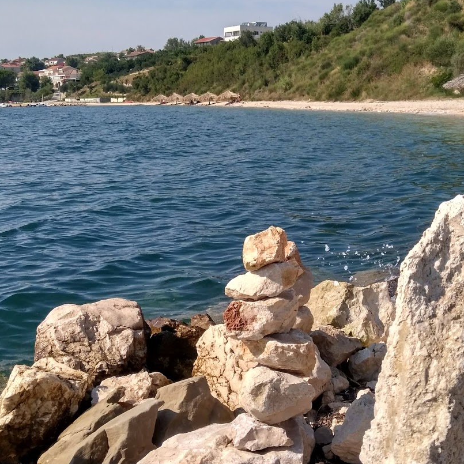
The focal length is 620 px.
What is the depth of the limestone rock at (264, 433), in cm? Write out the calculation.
Endpoints: (232, 439), (286, 430)
True span: about 32.8 cm
Apparent span = sqrt((286 - 232)^2 + (439 - 430)^2) = 55 px
Depth = focal length * true span / apparent span = 620 * 32.8 / 55 = 369.7 cm
